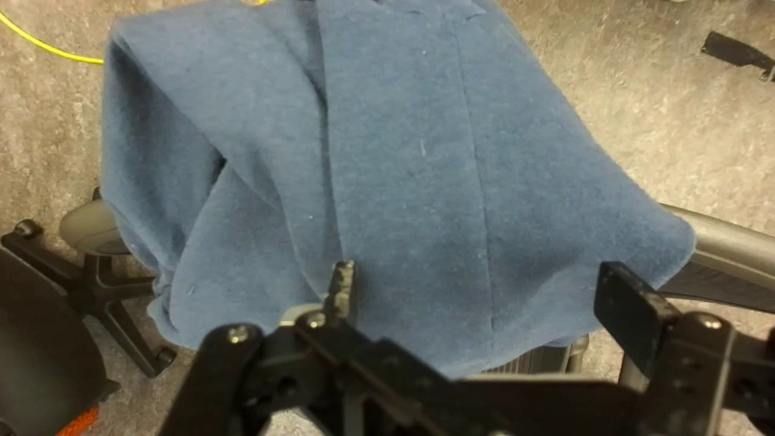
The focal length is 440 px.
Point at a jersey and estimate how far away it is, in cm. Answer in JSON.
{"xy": [411, 151], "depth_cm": 15.8}
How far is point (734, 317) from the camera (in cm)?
121.0
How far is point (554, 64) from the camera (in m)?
1.092
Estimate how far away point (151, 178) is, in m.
0.209
